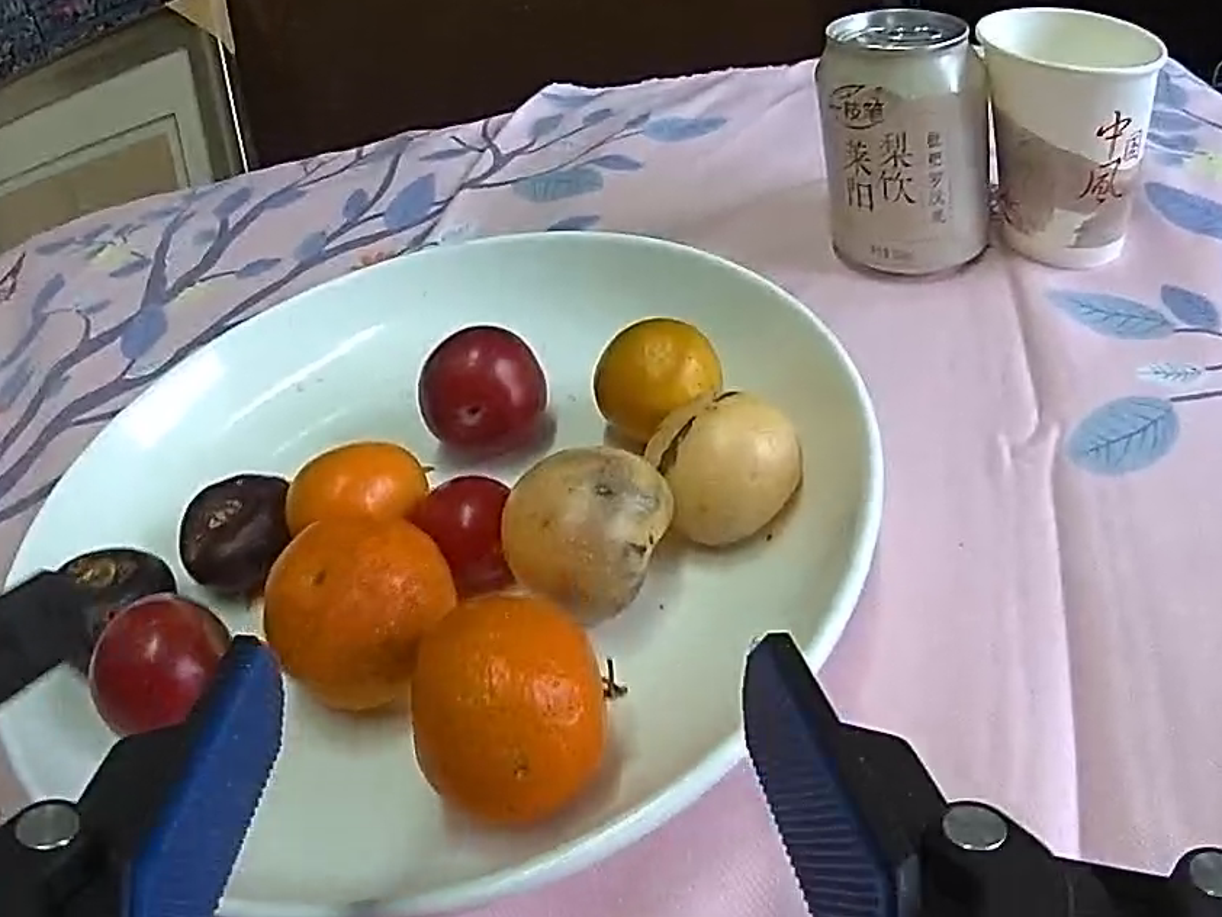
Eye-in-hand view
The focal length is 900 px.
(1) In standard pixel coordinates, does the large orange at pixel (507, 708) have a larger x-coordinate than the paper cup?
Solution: no
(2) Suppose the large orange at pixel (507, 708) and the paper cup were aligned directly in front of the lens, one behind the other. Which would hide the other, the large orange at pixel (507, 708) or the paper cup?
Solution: the large orange
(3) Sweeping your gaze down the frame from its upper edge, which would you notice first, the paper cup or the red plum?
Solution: the paper cup
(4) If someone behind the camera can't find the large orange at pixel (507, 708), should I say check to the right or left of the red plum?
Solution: right
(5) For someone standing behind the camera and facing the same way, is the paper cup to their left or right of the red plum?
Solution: right
